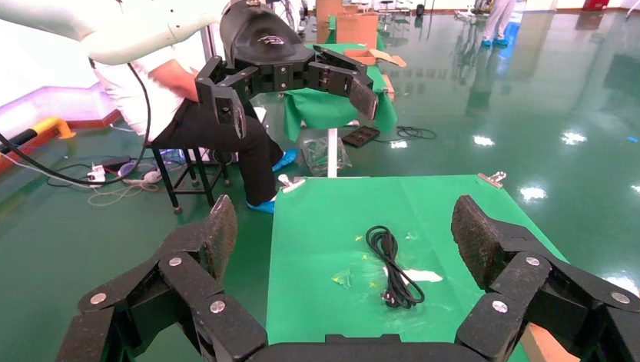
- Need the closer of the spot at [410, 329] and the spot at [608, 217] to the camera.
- the spot at [410, 329]
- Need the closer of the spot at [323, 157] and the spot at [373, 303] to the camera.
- the spot at [373, 303]
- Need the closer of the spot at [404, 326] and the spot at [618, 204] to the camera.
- the spot at [404, 326]
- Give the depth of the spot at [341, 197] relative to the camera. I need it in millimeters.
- approximately 854 mm
